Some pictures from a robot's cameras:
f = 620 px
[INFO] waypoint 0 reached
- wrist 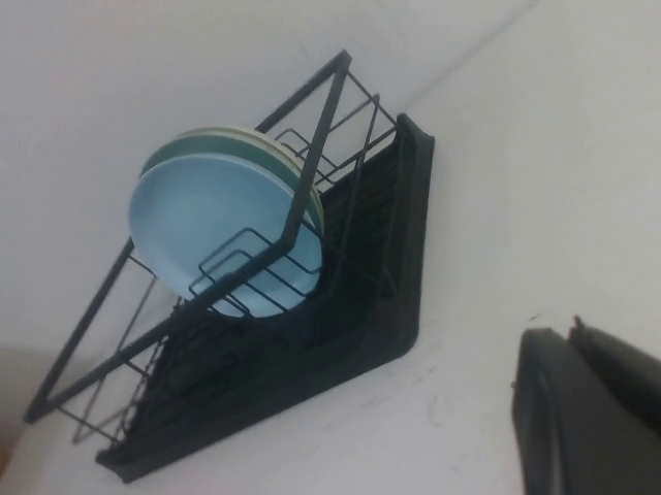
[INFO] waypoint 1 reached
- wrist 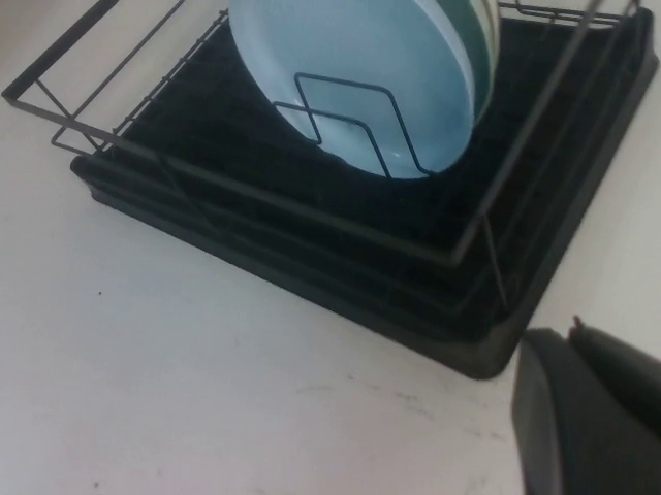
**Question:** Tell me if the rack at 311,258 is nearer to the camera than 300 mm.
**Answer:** no

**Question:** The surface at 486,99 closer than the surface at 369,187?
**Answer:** yes

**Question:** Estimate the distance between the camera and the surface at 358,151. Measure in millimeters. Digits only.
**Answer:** 480

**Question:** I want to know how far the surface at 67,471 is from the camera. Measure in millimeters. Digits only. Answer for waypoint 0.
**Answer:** 860

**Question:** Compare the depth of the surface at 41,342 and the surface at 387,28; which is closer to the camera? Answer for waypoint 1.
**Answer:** surface at 387,28

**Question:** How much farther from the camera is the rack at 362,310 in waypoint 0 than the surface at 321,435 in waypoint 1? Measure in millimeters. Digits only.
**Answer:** 74

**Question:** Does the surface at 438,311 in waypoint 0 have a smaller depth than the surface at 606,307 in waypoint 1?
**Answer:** no

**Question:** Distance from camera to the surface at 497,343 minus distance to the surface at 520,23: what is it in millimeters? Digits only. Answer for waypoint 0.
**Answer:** -318

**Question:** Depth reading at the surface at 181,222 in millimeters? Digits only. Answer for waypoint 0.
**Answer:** 591

